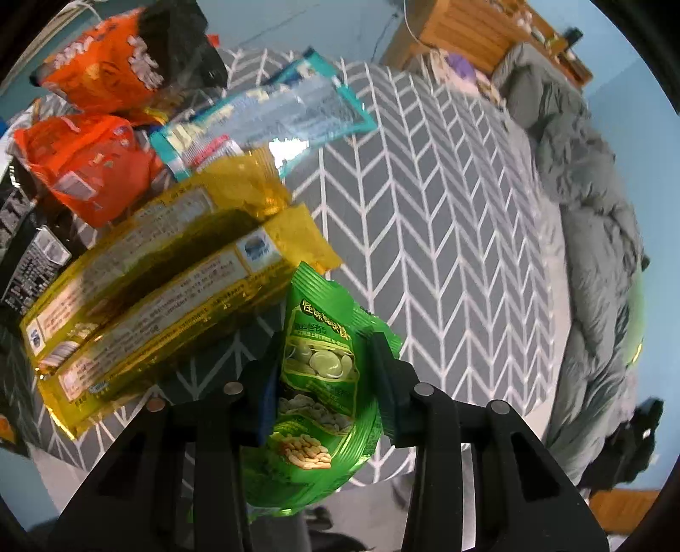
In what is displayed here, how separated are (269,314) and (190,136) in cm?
13.2

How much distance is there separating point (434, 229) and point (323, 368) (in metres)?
0.14

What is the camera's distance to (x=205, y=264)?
0.331ft

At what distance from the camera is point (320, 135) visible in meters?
0.17

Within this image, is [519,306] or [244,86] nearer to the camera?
[244,86]

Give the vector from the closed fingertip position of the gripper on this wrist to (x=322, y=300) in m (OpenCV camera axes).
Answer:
(-0.004, -0.026, -0.024)

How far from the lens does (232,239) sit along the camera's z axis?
0.361 feet

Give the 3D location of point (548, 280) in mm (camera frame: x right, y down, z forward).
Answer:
(246, 7, 219)

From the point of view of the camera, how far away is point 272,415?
0.08m

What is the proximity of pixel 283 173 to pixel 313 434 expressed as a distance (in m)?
0.14

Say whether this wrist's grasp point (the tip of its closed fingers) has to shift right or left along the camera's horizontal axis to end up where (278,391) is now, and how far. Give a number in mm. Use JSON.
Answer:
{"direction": "left", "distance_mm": 20}

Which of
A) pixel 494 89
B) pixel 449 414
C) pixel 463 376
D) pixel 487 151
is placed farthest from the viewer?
pixel 494 89

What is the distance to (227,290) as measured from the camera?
0.333 ft

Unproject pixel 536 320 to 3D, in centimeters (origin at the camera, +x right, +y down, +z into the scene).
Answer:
(21.0, 4.6, 20.1)

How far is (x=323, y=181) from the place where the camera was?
16.4cm

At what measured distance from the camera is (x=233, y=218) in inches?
4.24

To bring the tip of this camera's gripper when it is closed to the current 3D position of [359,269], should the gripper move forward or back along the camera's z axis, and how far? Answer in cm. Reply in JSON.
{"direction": "forward", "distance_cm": 2.9}

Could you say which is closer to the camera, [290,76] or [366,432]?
[366,432]

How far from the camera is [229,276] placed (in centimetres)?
10.3

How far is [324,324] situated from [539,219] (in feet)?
3.00

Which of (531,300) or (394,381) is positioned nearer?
(394,381)

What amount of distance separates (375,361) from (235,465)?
0.212 feet

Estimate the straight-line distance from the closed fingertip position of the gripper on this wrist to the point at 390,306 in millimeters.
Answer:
50

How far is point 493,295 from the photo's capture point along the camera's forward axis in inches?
7.35

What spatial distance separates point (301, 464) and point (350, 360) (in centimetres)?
4.8

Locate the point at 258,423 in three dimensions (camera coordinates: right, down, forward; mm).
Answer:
(-20, 43, 65)

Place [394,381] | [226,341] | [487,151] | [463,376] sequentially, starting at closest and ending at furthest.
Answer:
1. [394,381]
2. [226,341]
3. [463,376]
4. [487,151]
